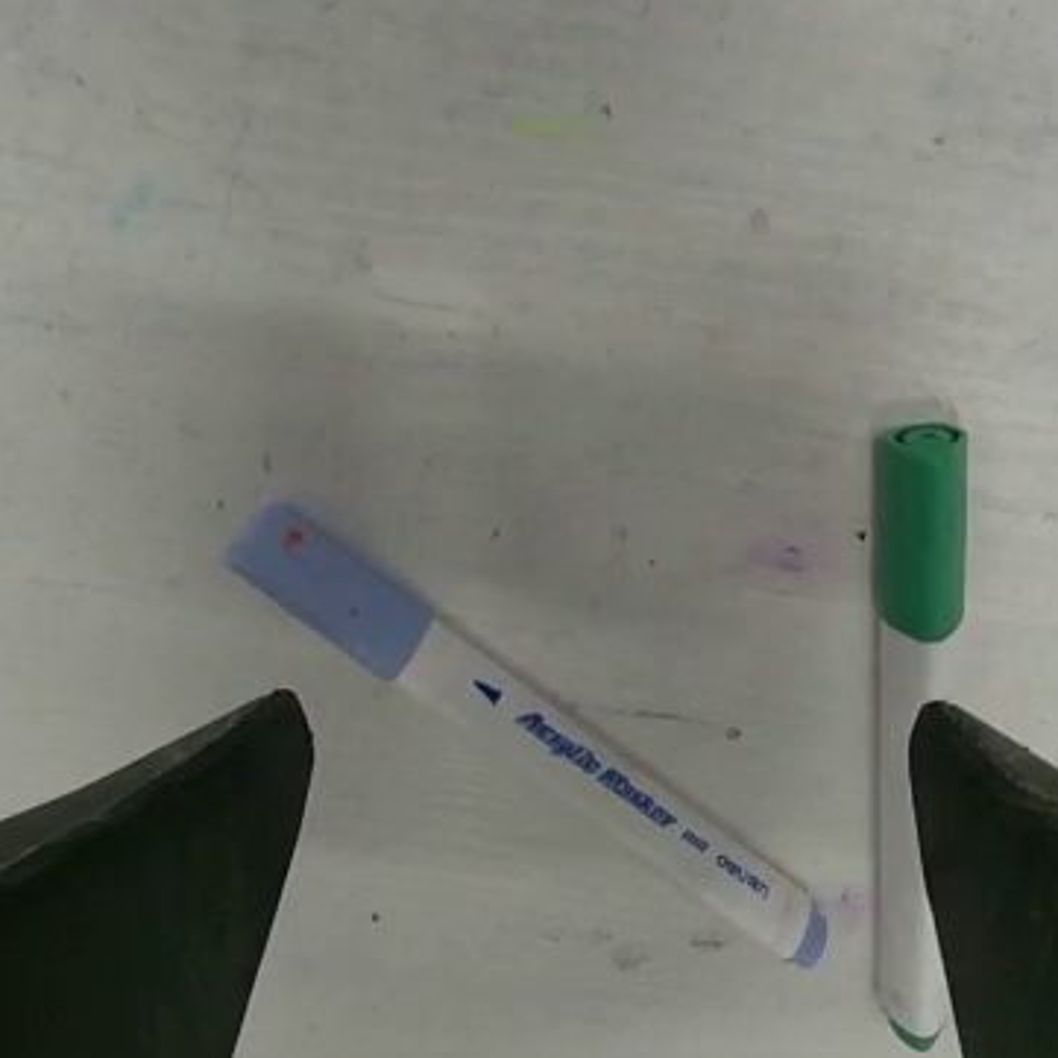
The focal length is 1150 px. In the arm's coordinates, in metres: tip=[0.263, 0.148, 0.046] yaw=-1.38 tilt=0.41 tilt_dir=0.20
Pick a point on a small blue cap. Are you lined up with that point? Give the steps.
Small blue cap: at (312, 575)
Going straight down, the gripper lands at: (615, 604)
Gap right in the image ~ -0.045 m
Gap up in the image ~ 0.008 m
Image right, in the arm's axes = (cos(yaw), sin(yaw)) = (cos(-1.38), sin(-1.38)) = (0.190, -0.982)
Image up, in the arm's axes = (-sin(yaw), cos(yaw)) = (0.982, 0.190)
Move = gap right * image right + gap up * image up = -0.045 * (0.190, -0.982) + 0.008 * (0.982, 0.190) = (-0.001, 0.046) m
New position = tip + move = (0.263, 0.148) + (-0.001, 0.046) = (0.262, 0.194) m
Length of the move = sqrt((-0.001)**2 + 0.046**2) = 0.046 m
Lined up (within 0.02 m)? 0.046 >= 0.02, so no
